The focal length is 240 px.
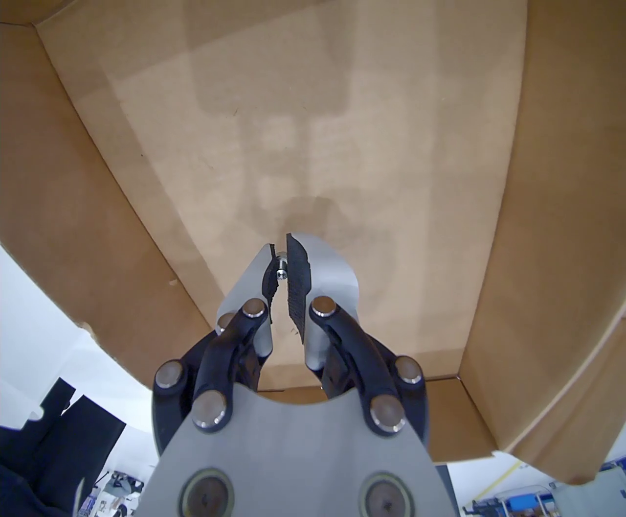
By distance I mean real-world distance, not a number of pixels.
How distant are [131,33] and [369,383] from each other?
159 millimetres

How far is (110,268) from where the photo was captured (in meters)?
0.12

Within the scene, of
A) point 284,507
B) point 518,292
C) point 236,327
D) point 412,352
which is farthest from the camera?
point 412,352

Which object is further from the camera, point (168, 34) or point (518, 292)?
point (518, 292)

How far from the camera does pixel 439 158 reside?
111mm

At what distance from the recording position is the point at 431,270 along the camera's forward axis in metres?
0.15

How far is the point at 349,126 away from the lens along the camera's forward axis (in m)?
0.11

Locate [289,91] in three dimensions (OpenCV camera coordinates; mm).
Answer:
(-5, -70, 101)

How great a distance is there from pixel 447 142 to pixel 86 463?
107.6cm

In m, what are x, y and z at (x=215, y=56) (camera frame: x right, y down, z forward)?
(-0.035, -0.082, 0.095)

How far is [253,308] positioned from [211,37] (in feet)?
0.36

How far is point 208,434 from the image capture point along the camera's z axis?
0.05 m

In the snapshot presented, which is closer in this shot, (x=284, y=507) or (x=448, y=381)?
(x=284, y=507)

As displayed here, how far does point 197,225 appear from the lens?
0.464ft

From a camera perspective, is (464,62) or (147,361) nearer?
(464,62)

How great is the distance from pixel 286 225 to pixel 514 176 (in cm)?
12.0

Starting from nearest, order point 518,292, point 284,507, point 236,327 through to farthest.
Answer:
1. point 284,507
2. point 236,327
3. point 518,292

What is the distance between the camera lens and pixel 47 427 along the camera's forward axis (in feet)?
1.96

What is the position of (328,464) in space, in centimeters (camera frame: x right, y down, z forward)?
(0.6, 4.6, 4.8)

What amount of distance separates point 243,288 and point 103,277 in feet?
0.24

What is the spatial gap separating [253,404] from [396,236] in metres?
0.11

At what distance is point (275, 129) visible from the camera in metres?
0.11

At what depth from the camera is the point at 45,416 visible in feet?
1.98
